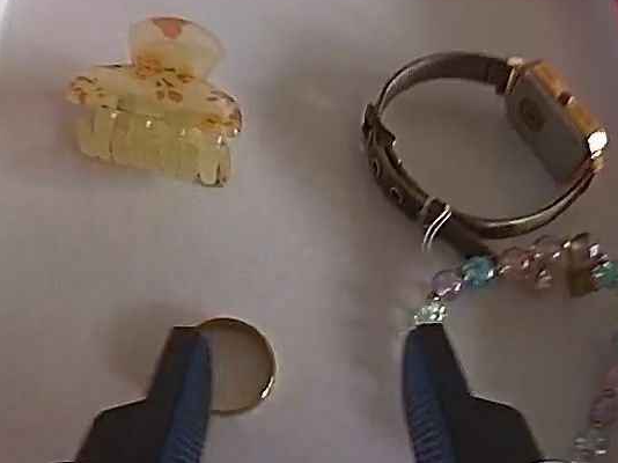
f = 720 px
Pretend the robot grabs the yellow clip and brings it to the red-rimmed white tray at 34,279. Does the gripper carry it left or right in the frame?
Answer:
left
The yellow clip wider than 7.5 cm?
Answer:
no
I need the image direction: is the red-rimmed white tray at 34,279 up or down from the yellow clip in this shot?
Answer:
down
